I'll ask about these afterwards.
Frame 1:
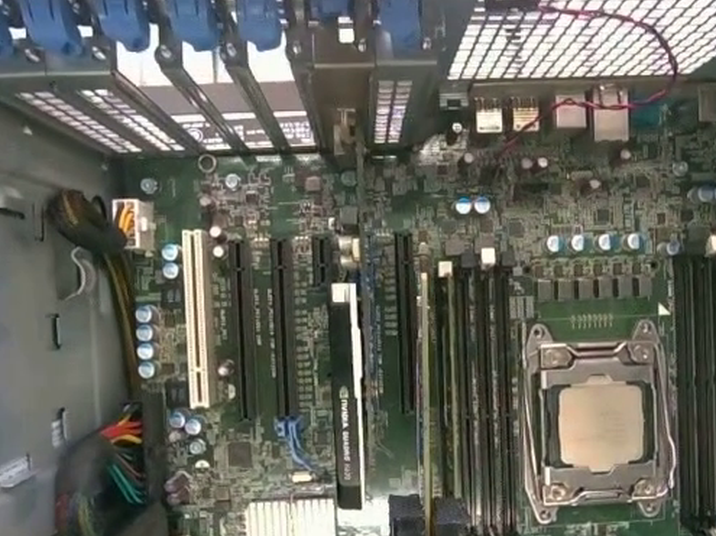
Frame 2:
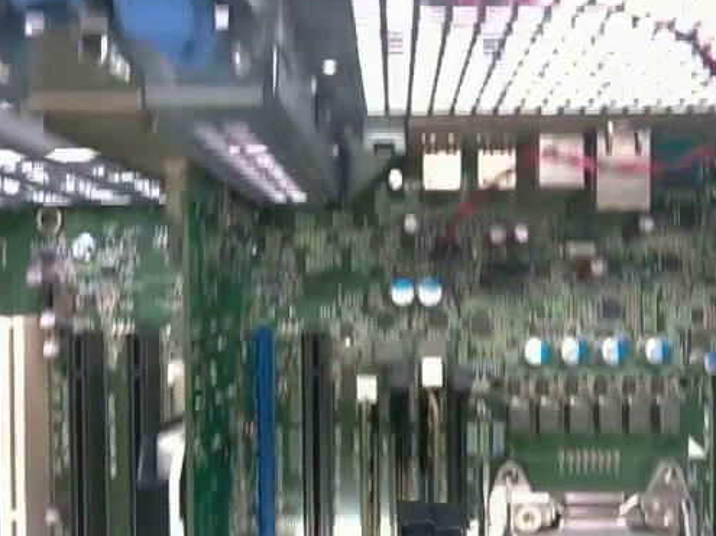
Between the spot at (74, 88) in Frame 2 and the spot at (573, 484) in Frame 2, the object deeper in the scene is the spot at (573, 484) in Frame 2.
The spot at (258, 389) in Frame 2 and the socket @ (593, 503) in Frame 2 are 0.12m apart.
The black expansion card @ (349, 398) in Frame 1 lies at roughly 0.22m from the camera.
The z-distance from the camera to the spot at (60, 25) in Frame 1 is 0.17m.
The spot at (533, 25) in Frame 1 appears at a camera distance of 0.20m.
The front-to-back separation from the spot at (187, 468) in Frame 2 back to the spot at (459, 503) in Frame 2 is 0.06m.
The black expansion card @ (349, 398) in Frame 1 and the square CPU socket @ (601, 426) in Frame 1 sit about 0.14m from each other.
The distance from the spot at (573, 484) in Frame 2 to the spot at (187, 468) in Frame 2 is 0.13m.
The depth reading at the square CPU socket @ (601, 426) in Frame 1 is 0.28m.
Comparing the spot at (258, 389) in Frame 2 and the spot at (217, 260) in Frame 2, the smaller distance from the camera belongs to the spot at (217, 260) in Frame 2.
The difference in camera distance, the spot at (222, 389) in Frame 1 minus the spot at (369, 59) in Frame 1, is 0.10m.
